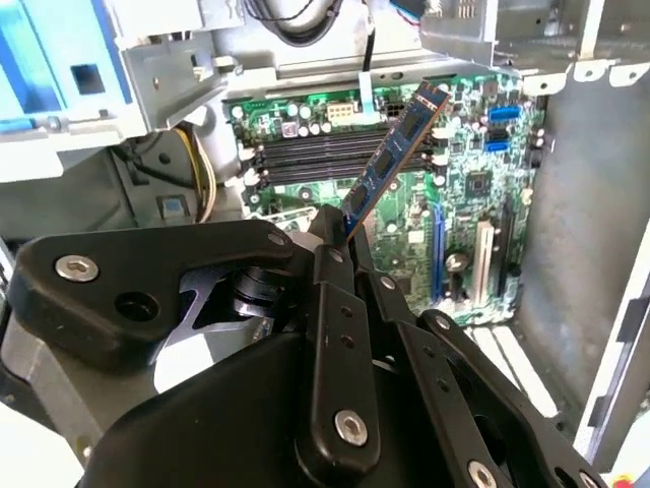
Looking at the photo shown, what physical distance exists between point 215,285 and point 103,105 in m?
0.10

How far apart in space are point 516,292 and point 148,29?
0.38 metres

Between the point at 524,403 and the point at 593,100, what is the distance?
247mm

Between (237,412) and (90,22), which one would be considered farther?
(90,22)

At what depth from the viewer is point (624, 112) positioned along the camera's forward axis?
0.23m

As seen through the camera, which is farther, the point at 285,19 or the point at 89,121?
the point at 285,19

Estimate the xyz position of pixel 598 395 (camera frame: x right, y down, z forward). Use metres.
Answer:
(0.171, 0.095, 0.248)

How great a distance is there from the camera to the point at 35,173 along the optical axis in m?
0.18

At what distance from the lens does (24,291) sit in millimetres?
64

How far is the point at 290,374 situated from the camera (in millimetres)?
77

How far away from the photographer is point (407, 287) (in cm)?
39.2

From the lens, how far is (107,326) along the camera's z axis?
0.06 m

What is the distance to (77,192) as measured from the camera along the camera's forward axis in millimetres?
277

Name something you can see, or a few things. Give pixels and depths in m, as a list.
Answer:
- ram (390,160): 0.139 m

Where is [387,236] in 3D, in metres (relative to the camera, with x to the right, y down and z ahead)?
(0.057, -0.006, 0.366)

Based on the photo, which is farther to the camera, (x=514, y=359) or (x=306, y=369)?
(x=514, y=359)

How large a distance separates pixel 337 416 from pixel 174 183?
32.1 centimetres

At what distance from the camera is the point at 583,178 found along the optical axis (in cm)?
28.0
